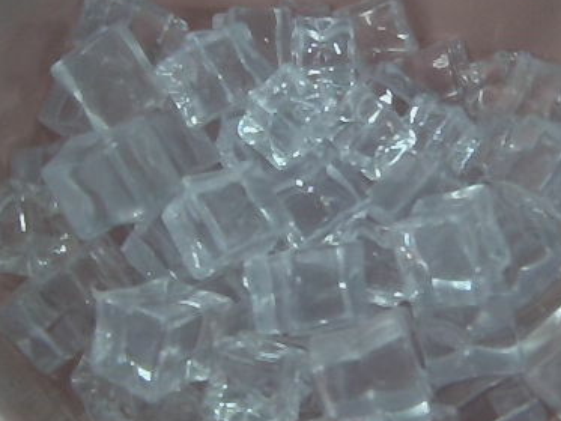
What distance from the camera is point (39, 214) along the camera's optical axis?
0.179 meters

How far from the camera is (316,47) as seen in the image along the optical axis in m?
0.215

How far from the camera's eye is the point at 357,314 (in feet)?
0.561

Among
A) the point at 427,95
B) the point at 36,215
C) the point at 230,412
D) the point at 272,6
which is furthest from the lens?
the point at 272,6

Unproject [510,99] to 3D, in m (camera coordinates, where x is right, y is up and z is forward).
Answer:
(0.071, 0.034, 0.212)

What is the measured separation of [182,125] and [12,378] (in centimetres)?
8.1

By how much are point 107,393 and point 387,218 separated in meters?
0.082

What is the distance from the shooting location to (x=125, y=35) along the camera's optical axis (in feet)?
0.664

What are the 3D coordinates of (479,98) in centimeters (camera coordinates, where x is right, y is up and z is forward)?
(6.3, 3.6, 21.8)

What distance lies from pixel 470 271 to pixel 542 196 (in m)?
0.032

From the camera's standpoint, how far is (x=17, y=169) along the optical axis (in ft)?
0.637

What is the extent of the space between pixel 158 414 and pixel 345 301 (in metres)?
0.051

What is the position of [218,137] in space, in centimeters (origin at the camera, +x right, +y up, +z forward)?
(-1.7, 2.1, 19.8)

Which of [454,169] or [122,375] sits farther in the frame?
[454,169]

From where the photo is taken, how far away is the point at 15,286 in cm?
17.2

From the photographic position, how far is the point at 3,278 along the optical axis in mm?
172

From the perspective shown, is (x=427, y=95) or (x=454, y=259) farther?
(x=427, y=95)

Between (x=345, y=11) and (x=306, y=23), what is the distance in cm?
3.0

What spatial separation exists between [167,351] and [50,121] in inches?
3.15

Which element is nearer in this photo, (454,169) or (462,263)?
(462,263)

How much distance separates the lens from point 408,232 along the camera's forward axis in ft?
0.583

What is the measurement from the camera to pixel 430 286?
174 mm

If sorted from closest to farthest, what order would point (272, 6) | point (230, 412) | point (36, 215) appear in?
point (230, 412), point (36, 215), point (272, 6)
